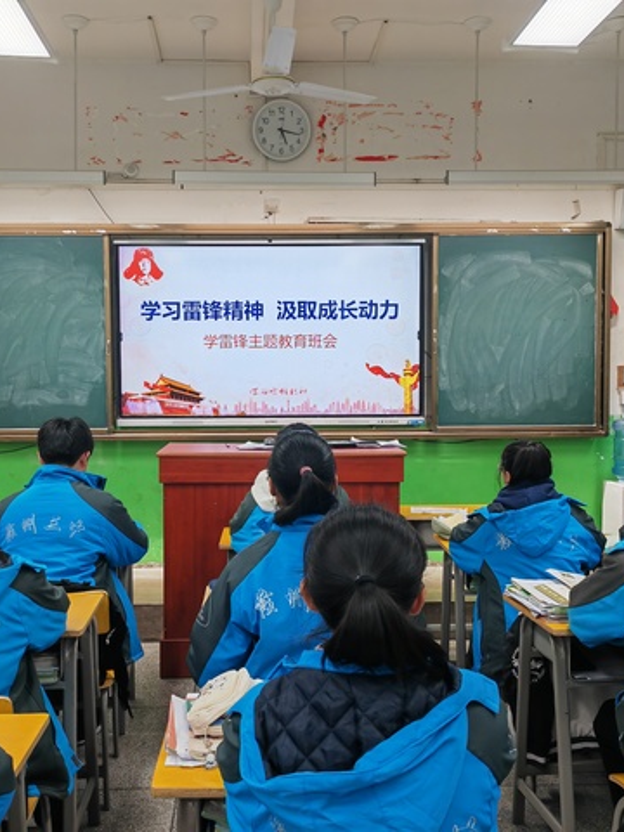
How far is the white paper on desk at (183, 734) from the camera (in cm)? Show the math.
Edge pixels: (171, 695), (191, 766)
Physical span ≈ 14.0 cm
Span in the image = √((191 − 171)² + (766 − 695)²) = 74 px
Focal length ≈ 840 px
Depth = focal length × physical span / span in the image = 840 × 14.0 / 74 = 158.9 cm
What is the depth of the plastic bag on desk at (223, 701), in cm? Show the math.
Edge pixels: (246, 670), (189, 727)
Physical span ≈ 16.0 cm
Span in the image = √((246 − 189)² + (727 − 670)²) = 81 px
Depth = focal length × physical span / span in the image = 840 × 16.0 / 81 = 165.9 cm
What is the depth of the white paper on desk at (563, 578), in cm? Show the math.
Edge pixels: (546, 570), (584, 577)
Physical span ≈ 12.7 cm
Span in the image = √((584 − 546)² + (577 − 570)²) = 39 px
Depth = focal length × physical span / span in the image = 840 × 12.7 / 39 = 273.5 cm
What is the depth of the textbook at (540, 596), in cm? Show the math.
Edge pixels: (503, 592), (568, 601)
Physical span ≈ 19.6 cm
Span in the image = √((568 − 503)² + (601 − 592)²) = 66 px
Depth = focal length × physical span / span in the image = 840 × 19.6 / 66 = 249.5 cm
